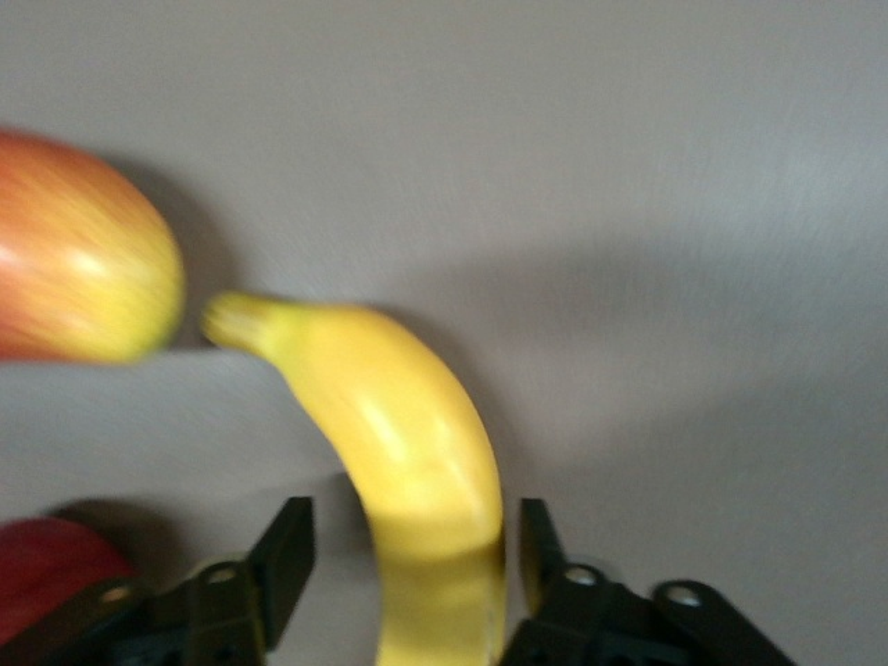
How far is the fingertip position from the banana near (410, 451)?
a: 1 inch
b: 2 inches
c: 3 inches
b
